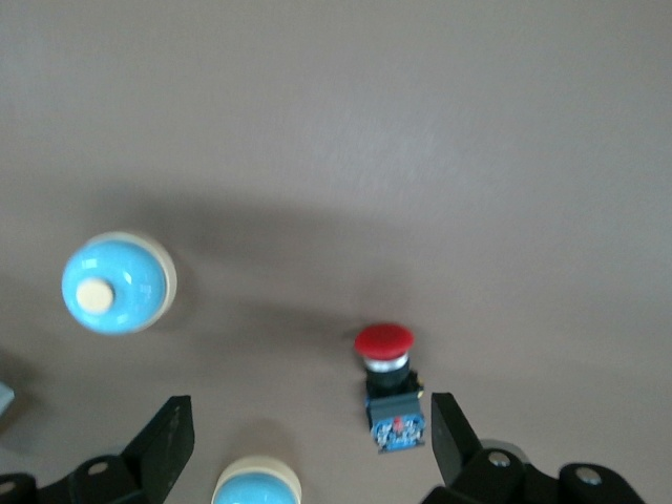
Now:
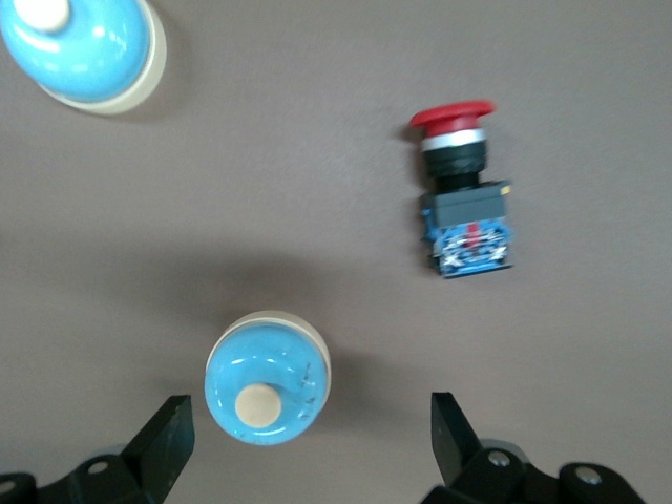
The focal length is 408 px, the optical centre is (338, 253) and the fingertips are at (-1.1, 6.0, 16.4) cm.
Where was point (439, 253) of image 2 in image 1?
[374, 436]
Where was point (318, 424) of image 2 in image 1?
out of view
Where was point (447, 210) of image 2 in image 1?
[379, 409]
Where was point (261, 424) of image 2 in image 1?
out of view
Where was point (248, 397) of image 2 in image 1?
out of view
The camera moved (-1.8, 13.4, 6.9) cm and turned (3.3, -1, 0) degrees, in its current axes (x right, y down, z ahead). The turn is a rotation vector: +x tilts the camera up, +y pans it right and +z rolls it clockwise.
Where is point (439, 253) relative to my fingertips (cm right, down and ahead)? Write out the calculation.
Match in image 1: (374, 436)
Lens distortion: small
Without the rotation = (374, 436) rotated by (-3.3, 1, 0) degrees = (382, 465)
Shift in y = 465 − 253 = 212 px
Pixels from centre = 465 − 253 = 212 px
Depth = (focal length × move down − pixels from centre × move ahead) ÷ shift = (408 × 13.4 − 212 × 6.9) ÷ 212 = (5467.2 − 1462.8) ÷ 212 = 4004.4 ÷ 212 = 18.9 cm
Right of the camera = (x − centre x) × depth ÷ focal length = (439 − 338) × 18.9 ÷ 408 = 4.7 cm
Down from the camera = (y − centre y) × depth ÷ focal length = (253 − 253) × 18.9 ÷ 408 = 0.0 cm
Offset = (right, down, depth) − fingertips = (4.7, 0.0, 18.9) − (-1.1, 6.0, 16.4) = (5.8, -6.0, 2.5) cm
Would the fingertips close on that exact spot? no
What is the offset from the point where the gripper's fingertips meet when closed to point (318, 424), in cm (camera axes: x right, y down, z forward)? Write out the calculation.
Match in image 1: out of view, so can't triangulate
Estimated depth ≈ 22.4 cm
Right of the camera = (x − centre x) × depth ÷ focal length = (318 − 338) × 22.4 ÷ 408 = -1.1 cm
Down from the camera = (y − centre y) × depth ÷ focal length = (424 − 253) × 22.4 ÷ 408 = 9.4 cm
Offset = (right, down, depth) − fingertips = (-1.1, 9.4, 22.4) − (-1.1, 6.0, 16.4) = (0.0, 3.4, 6.0) cm
Would the fingertips close on that exact spot? no
